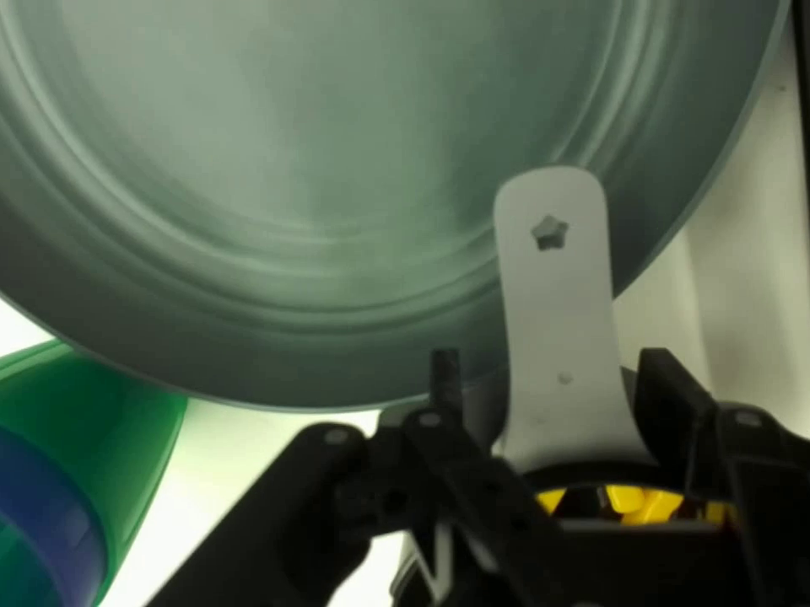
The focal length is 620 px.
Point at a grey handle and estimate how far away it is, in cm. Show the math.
Location: (559, 313)
Edges: (524, 173), (575, 461)
Apparent size = sqrt((575 - 524)^2 + (461 - 173)^2) = 292 px
Real size: about 6.9 cm
Depth = focal length * real size / apparent size = 620 * 6.9 / 292 = 14.7 cm
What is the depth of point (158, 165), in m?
0.204
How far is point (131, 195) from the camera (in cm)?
20.5
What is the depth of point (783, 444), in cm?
11.4
